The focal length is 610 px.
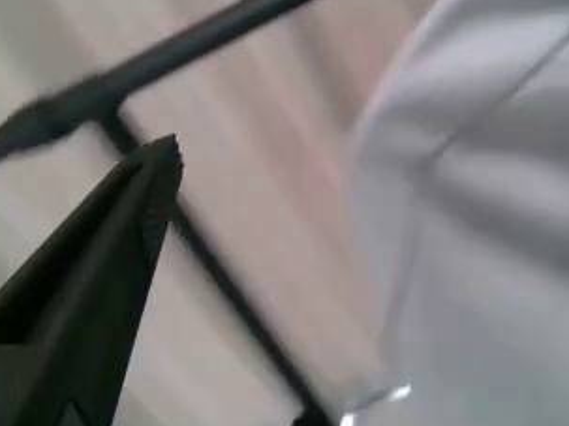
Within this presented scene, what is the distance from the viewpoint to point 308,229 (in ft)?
4.41

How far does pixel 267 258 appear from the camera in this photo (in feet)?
4.54

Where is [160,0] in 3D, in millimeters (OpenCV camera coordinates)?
(-210, -365, 1052)

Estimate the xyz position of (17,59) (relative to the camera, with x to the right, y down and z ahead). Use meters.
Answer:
(-0.453, -0.266, 1.083)

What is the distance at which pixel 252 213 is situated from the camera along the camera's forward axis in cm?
132.3

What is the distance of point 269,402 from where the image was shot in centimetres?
156.4

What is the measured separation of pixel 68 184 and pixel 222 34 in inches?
33.71

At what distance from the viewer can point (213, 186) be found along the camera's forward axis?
1.29m

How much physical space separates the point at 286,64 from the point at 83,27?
35.7cm

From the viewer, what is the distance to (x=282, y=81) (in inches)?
45.88

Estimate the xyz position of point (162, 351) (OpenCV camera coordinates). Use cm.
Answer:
(-27.3, 31.7, 146.0)

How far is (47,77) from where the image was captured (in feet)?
3.61

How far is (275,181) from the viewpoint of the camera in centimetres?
128.1

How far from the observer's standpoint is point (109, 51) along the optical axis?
109.1cm

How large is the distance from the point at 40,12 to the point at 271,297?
75.9cm
